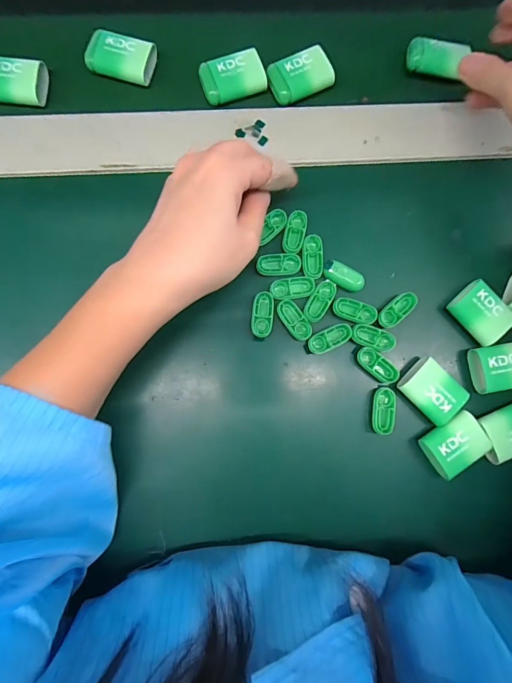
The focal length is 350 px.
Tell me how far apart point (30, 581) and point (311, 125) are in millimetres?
360

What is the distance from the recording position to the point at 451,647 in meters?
0.177

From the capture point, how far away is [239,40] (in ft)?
1.148

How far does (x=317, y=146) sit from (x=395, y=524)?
0.304m

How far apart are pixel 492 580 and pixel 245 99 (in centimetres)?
39.6

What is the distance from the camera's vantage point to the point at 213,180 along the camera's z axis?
0.631 feet

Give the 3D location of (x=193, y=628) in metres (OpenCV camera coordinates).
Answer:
(-0.032, 0.148, 0.182)

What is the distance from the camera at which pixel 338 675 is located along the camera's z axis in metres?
0.164

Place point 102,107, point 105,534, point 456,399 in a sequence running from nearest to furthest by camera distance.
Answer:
point 105,534, point 456,399, point 102,107

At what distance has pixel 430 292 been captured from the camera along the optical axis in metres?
0.286

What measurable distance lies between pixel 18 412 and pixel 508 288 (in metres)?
0.352

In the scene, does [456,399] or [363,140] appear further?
[363,140]

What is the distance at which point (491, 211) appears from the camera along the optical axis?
11.59 inches

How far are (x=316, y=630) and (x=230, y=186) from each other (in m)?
0.241

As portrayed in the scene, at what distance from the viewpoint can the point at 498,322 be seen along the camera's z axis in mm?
268

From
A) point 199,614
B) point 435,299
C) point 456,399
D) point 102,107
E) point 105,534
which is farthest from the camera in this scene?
point 102,107

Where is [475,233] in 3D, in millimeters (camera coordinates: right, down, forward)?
(181, -89, 290)

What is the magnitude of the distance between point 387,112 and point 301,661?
385 mm

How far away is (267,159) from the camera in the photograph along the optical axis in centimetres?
22.1

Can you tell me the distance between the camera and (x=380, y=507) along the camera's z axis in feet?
0.874

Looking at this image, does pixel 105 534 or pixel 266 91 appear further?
pixel 266 91

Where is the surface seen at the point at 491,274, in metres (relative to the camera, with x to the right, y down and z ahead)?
(0.191, -0.054, 0.285)

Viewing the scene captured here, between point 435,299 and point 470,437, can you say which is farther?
point 435,299
